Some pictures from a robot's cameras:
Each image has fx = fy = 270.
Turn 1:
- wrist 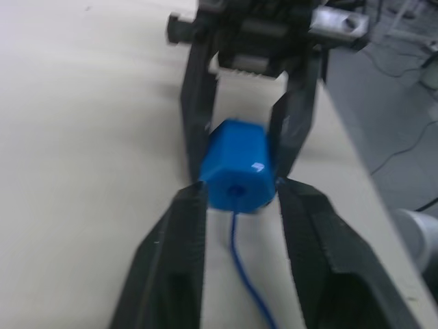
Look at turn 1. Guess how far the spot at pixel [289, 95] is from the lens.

12.5 cm

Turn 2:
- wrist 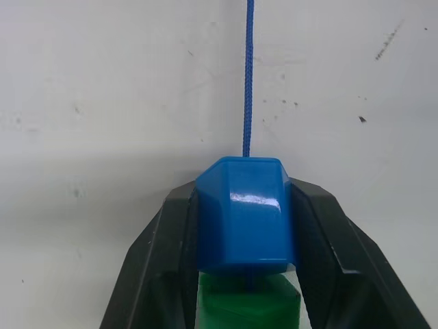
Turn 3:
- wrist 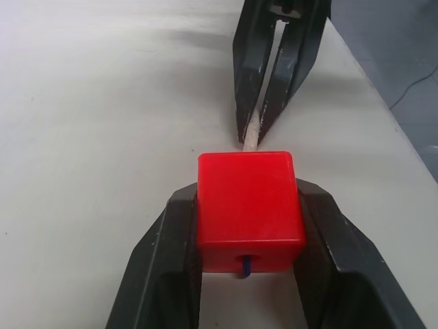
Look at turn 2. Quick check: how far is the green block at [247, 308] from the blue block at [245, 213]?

2.7 cm

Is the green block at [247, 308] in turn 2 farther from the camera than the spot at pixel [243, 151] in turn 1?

No

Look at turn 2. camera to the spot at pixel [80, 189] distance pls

10.0 cm

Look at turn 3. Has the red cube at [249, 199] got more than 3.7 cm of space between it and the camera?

Yes

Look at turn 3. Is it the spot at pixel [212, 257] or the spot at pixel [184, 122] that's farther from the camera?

The spot at pixel [184, 122]

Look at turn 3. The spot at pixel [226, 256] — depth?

7.6 cm

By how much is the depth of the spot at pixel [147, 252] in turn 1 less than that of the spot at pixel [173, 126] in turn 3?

5.7 cm

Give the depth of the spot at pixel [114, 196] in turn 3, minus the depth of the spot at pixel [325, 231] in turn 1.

3.6 cm

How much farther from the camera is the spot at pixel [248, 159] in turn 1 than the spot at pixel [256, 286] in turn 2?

2.4 cm

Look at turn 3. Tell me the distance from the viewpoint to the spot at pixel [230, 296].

8.3 cm

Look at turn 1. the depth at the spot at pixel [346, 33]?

11.1 cm

